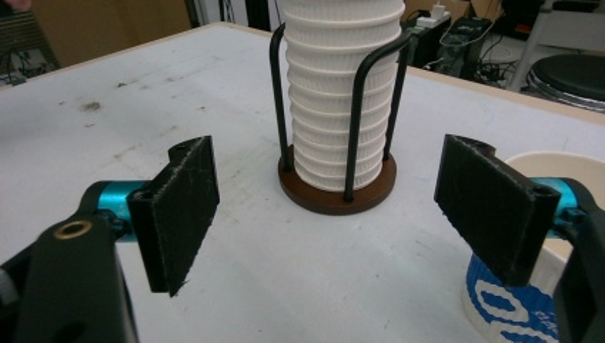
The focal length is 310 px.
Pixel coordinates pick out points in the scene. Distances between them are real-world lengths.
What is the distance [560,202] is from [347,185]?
159 mm

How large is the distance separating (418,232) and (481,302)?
0.07 meters

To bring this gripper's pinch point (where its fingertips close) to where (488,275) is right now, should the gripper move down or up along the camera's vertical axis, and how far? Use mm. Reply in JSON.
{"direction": "down", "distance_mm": 43}

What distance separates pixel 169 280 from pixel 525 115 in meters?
0.41

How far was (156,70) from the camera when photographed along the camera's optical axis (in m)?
0.50

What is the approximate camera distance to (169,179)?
0.08 meters

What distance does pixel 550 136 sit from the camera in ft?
1.03

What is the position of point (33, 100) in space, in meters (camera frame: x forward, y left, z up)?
(0.437, 0.381, 0.101)

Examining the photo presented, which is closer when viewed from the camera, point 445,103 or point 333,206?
point 333,206

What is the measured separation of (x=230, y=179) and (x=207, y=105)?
0.16 meters

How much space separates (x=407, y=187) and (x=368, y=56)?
0.13m

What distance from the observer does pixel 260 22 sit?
1.48 meters

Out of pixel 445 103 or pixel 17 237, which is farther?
pixel 445 103

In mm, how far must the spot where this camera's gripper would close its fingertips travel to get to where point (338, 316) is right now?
110

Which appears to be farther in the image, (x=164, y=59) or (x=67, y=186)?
(x=164, y=59)

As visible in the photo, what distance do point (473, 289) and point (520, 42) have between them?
2.88 meters

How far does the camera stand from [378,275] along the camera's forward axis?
0.21 meters

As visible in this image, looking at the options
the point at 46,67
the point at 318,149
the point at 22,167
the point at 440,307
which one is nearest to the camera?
the point at 440,307

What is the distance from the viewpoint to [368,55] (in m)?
0.18

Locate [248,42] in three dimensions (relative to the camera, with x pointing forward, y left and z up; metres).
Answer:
(0.589, 0.100, 0.247)

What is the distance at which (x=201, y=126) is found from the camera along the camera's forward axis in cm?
36.3

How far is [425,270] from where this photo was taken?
0.681ft

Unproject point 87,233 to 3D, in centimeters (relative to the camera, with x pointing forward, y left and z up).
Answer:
(6.6, 4.6, -1.3)

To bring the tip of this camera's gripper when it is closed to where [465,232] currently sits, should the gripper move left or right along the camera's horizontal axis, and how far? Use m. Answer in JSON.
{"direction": "right", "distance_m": 0.042}

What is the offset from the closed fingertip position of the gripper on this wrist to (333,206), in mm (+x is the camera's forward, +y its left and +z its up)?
(130, -16, -19)

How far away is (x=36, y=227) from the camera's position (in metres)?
0.25

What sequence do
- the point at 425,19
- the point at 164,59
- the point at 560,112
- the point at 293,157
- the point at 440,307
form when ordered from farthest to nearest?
1. the point at 425,19
2. the point at 164,59
3. the point at 560,112
4. the point at 293,157
5. the point at 440,307
